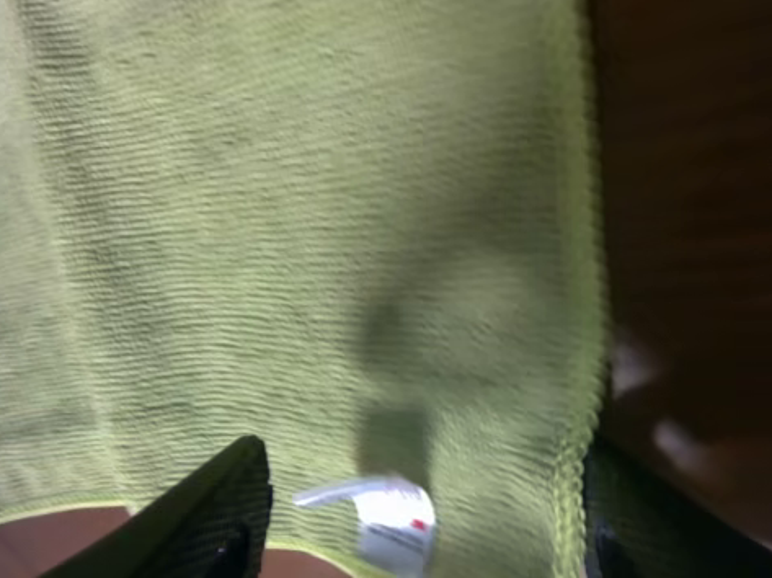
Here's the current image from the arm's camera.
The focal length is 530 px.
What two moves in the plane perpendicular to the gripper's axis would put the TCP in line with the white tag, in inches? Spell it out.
Left: zero inches / down: one inch

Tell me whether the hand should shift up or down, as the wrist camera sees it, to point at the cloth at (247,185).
Up

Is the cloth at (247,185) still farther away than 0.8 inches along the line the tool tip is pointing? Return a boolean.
True

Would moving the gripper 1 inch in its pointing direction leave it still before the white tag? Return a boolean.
False

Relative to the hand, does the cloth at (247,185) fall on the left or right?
Left

